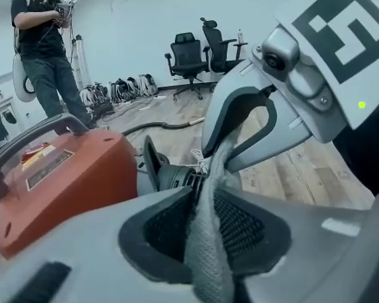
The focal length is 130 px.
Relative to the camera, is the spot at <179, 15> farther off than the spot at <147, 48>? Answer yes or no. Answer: no
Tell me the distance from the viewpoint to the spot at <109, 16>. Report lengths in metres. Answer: 1.73 m
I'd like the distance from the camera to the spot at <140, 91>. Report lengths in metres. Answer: 2.41 m
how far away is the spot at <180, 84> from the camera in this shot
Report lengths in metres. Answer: 2.41 m
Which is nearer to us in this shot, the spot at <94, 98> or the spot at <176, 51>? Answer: the spot at <176, 51>
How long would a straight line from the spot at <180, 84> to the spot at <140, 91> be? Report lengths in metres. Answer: 0.84 m
